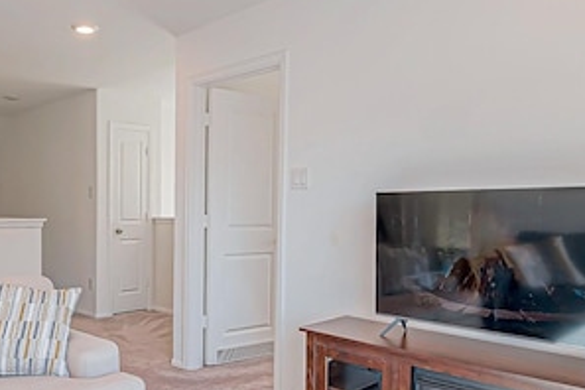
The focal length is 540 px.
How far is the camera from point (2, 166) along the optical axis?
6.78 m

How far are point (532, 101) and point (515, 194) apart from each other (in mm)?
430

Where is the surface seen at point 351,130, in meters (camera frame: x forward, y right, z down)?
(2.93, 0.27, -0.32)

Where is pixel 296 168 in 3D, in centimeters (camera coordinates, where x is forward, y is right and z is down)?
(315, 0, -14)

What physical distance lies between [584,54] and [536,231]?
69 centimetres

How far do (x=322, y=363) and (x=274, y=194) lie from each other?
2.00 metres

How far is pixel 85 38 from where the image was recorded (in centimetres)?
376

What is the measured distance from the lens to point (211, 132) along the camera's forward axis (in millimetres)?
3812

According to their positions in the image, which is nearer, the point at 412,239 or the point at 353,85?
the point at 412,239

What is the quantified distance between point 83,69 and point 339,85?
267 cm

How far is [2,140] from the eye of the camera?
6781 mm

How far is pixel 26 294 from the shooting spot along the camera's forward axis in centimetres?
216

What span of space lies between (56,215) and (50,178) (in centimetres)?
47

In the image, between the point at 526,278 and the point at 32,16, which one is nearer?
the point at 526,278

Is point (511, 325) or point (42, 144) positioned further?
point (42, 144)

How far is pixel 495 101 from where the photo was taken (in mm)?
2524

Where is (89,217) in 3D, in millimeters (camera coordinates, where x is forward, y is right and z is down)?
(5405, -2142, 236)

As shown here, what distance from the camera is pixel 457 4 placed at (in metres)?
2.64

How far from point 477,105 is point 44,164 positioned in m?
5.08

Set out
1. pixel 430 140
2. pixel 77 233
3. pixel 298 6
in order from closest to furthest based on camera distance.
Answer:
pixel 430 140, pixel 298 6, pixel 77 233

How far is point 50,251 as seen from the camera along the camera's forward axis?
19.3ft

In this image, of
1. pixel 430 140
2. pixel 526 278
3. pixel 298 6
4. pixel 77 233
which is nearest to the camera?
pixel 526 278

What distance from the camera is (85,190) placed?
5444mm
